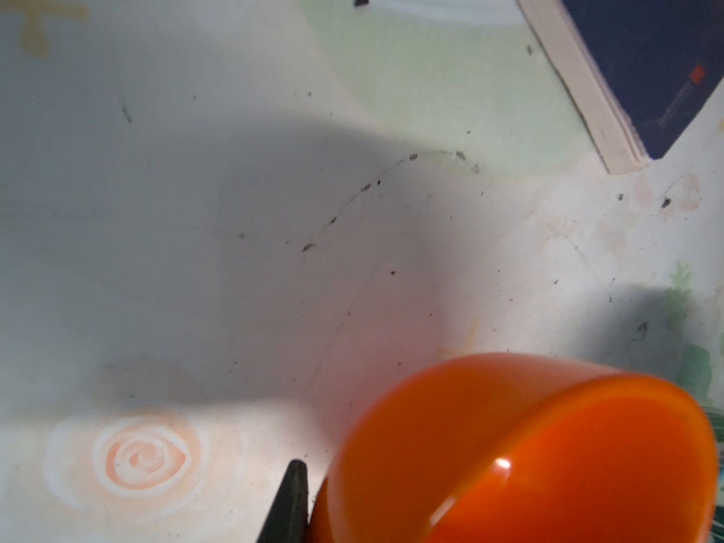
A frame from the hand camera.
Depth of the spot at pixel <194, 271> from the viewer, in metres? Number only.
0.095

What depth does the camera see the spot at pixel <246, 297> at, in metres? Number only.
0.103

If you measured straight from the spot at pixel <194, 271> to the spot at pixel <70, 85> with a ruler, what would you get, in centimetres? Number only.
5.8

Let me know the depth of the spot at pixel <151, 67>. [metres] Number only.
0.084

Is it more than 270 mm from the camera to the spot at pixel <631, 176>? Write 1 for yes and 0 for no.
0

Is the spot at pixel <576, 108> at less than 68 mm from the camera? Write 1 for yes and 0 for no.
0

